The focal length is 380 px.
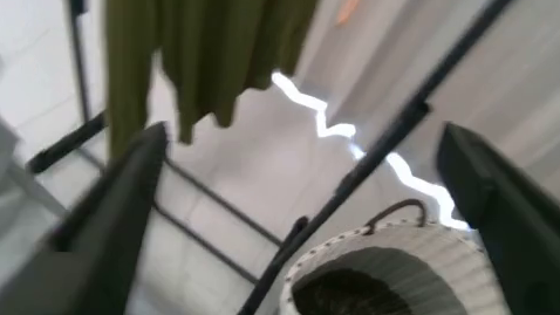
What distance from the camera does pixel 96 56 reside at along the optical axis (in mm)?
1361

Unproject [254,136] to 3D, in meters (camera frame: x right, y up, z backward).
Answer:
(-0.091, 0.078, -1.392)

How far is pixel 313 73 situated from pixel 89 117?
0.818 metres

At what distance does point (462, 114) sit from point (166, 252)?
1.028 meters

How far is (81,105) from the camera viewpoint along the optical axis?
107.5cm

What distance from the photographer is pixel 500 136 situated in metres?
1.236

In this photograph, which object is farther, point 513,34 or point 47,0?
point 47,0

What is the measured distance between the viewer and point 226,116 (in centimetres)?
77.5

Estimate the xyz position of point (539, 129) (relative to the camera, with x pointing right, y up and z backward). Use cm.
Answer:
(79.5, 8.6, -115.1)

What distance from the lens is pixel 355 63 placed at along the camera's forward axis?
1.342m

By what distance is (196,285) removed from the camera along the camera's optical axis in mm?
1039

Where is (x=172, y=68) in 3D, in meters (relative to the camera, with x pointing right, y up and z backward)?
(-0.185, 0.154, -0.646)

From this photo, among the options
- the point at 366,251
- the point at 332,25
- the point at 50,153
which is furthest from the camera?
the point at 332,25

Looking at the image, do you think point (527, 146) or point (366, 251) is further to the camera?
point (527, 146)

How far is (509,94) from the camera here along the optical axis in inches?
44.86

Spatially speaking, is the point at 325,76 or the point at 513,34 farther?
the point at 325,76

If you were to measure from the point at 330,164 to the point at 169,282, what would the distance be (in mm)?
712

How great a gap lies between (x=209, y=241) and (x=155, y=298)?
210 mm

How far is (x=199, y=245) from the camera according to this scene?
3.614ft

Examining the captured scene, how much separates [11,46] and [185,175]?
76.7 cm

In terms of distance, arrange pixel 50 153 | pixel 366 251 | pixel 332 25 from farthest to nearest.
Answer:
pixel 332 25, pixel 50 153, pixel 366 251

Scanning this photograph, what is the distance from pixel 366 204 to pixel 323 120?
0.379 m

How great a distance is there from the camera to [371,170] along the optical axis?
2.237ft
